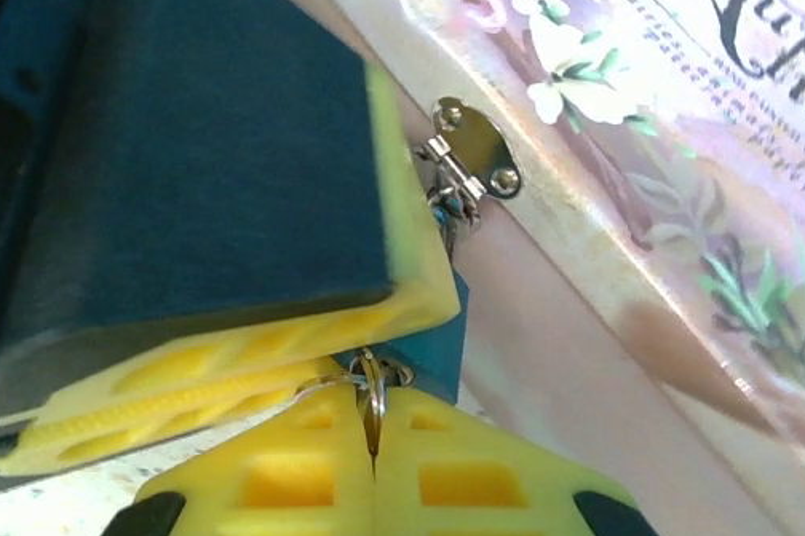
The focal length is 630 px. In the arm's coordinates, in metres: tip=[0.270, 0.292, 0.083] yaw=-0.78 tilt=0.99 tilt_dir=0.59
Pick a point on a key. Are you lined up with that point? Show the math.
Key: at (369, 393)
Going straight down, the gripper lands at: (377, 425)
Gap right in the image ≈ -0.004 m
Gap up in the image ≈ 0.004 m
Image right, in the arm's axes = (cos(yaw), sin(yaw)) = (cos(-0.78), sin(-0.78)) = (0.711, -0.703)
Image up, in the arm's axes = (-sin(yaw), cos(yaw)) = (0.703, 0.711)
Move = gap right × image right + gap up × image up = -0.004 × (0.711, -0.703) + 0.004 × (0.703, 0.711) = (0.000, 0.006) m
Goal = tip + move = (0.270, 0.292) + (0.000, 0.006) = (0.270, 0.298) m
Length of the move = √(0.000² + 0.006²) = 0.006 m
Lined up (within 0.02 m)? 0.006 < 0.02, so yes
